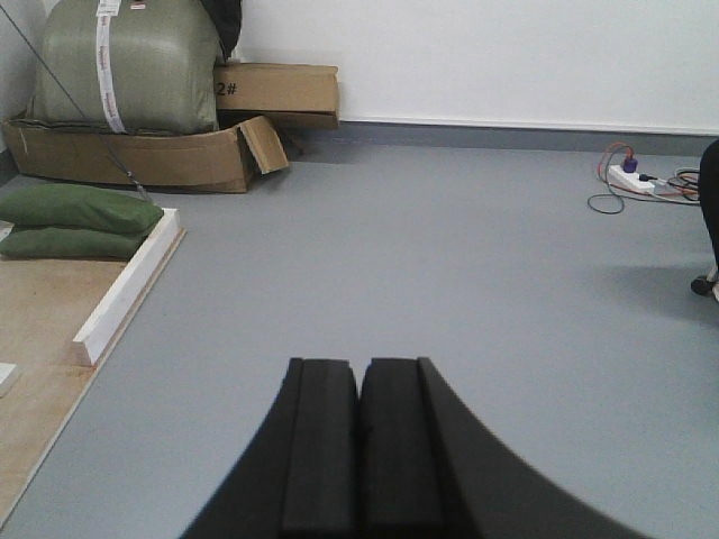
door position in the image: not in frame
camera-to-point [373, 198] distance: 2.15 m
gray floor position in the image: [449, 258]
